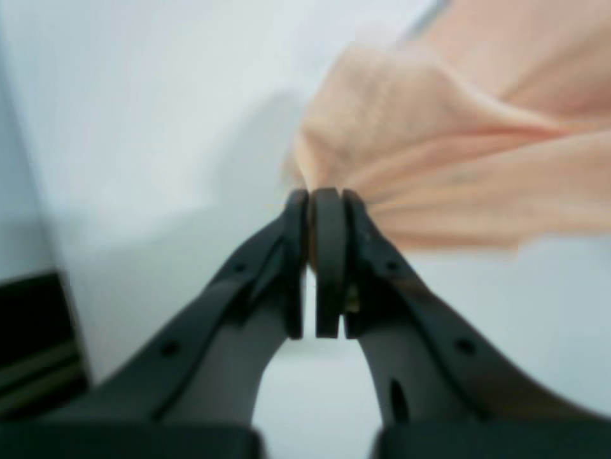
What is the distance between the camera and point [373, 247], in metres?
roughly 0.091 metres

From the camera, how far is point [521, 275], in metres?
roughly 0.138 metres

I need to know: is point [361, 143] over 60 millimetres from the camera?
yes

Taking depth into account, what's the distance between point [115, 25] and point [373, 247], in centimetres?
roughly 19.8 centimetres

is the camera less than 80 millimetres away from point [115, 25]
no

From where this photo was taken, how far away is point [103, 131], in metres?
roughly 0.206 metres

